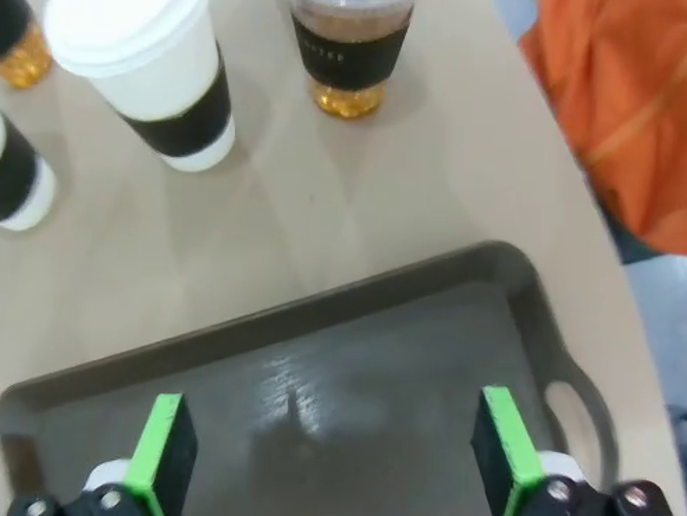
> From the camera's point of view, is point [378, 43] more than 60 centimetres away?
no
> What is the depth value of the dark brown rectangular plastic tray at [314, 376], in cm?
Roughly 32.1 centimetres from the viewpoint.
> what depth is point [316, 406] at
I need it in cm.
Approximately 31.6 centimetres.
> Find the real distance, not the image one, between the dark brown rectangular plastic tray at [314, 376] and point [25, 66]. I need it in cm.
About 35.9 centimetres.
